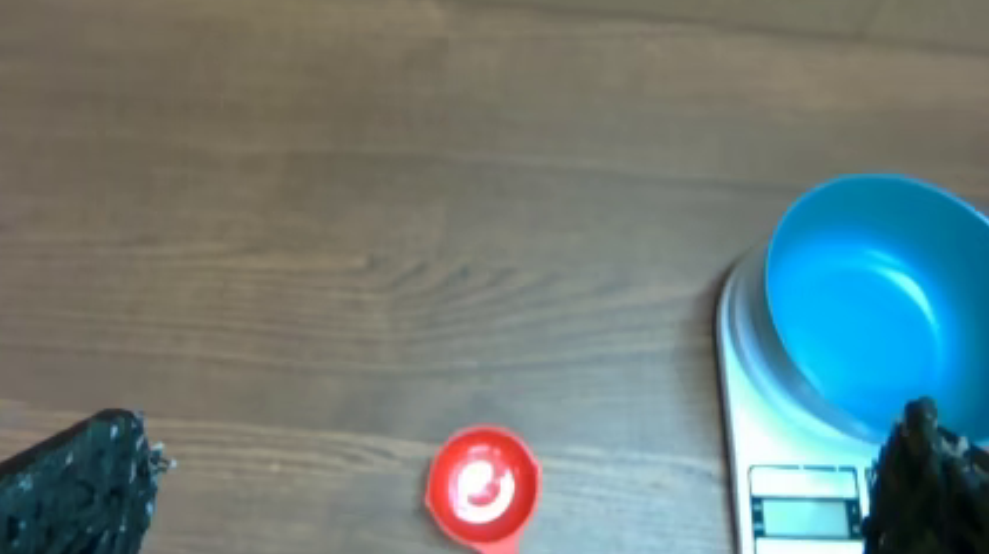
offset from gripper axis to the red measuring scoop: 0.025 meters left and 0.275 meters down
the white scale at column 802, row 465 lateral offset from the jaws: 0.167 meters right
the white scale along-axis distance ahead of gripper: 0.270 meters
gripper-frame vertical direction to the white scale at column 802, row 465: down
